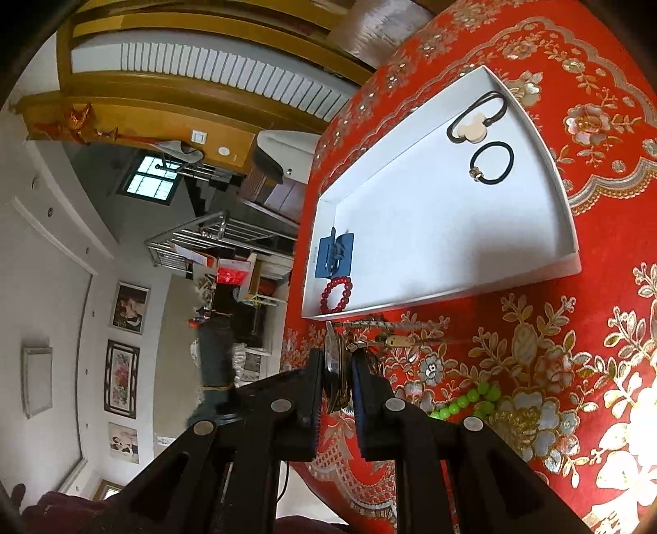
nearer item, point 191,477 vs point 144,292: point 191,477
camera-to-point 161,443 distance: 2988 mm
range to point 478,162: 177 mm
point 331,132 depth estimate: 569 mm
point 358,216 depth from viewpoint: 347 mm
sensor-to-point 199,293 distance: 3658 mm
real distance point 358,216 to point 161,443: 4735 mm
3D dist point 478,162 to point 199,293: 4136 mm
